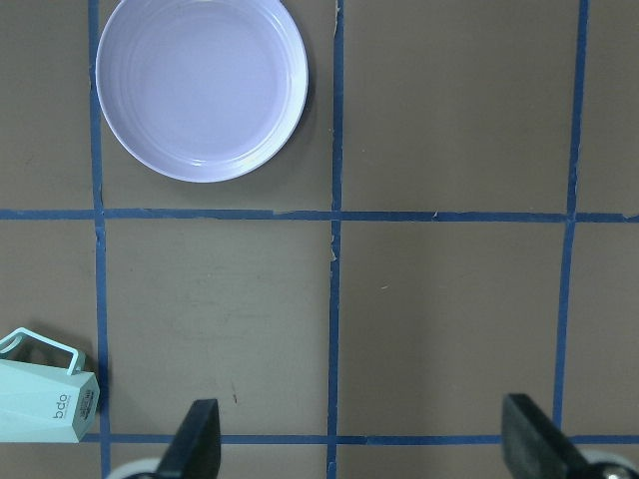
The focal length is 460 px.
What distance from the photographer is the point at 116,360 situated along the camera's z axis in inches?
19.20

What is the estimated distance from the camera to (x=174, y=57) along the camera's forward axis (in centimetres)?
45.8

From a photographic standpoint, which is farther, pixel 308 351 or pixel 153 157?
pixel 308 351

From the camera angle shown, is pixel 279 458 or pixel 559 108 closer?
pixel 559 108

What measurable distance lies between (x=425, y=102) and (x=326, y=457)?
388 mm

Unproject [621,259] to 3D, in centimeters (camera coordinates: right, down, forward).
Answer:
(31.3, 1.9, 48.2)

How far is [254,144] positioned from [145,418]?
12.30 inches

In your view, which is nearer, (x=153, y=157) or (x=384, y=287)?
(x=153, y=157)

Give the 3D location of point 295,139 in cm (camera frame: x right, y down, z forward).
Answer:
(-2.8, -10.4, 46.9)

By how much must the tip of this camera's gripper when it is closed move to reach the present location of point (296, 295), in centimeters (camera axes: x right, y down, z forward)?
(-4.0, 0.0, 32.3)

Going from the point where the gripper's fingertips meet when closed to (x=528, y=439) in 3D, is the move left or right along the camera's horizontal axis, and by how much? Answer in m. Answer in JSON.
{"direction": "right", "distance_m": 0.044}

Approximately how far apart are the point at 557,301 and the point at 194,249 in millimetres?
383

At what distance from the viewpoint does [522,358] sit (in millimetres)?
491

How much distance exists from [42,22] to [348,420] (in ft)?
1.682

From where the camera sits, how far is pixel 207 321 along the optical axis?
0.485 meters

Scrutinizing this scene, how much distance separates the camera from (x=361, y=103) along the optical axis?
467 millimetres

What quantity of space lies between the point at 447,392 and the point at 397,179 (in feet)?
0.764

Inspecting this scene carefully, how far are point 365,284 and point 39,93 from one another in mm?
383

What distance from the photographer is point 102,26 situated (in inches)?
18.04

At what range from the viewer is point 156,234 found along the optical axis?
0.476 metres

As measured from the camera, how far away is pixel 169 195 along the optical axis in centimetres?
47.3

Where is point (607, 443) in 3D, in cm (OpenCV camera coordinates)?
(31.0, 22.0, 50.0)

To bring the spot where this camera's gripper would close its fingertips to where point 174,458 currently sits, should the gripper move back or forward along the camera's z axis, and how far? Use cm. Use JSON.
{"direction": "back", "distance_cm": 4.7}

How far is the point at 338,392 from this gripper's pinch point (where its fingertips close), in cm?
34.8

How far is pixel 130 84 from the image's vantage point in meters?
0.453
